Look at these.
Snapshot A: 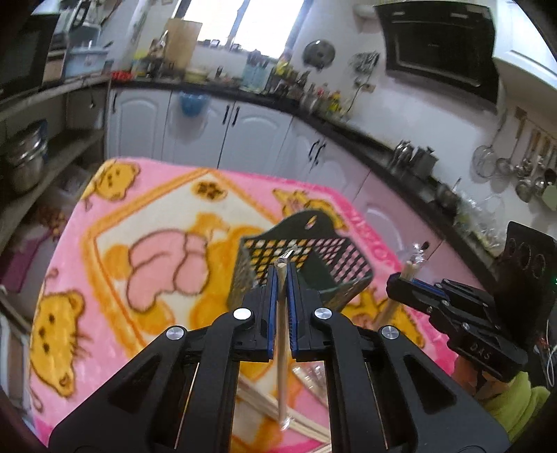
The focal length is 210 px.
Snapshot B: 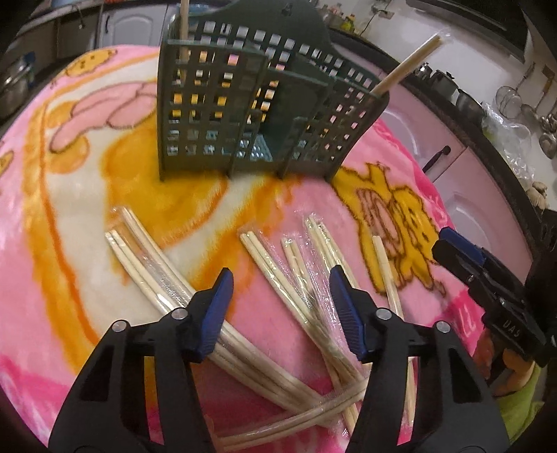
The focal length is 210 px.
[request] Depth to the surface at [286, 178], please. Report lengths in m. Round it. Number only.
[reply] 0.20
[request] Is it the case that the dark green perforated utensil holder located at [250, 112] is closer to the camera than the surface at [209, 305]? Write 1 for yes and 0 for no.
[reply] 0
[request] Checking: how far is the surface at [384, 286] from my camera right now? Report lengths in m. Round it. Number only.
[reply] 0.17
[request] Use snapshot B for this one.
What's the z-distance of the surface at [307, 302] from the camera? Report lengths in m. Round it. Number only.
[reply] 0.14
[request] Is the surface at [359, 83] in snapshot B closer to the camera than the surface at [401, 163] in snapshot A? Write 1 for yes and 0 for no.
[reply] 1
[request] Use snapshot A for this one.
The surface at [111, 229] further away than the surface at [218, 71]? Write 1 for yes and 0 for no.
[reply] 0
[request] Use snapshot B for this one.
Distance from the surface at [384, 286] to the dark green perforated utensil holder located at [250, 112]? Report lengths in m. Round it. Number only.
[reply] 0.18
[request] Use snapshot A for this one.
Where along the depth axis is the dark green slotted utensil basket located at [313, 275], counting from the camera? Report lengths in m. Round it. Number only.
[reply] 0.29
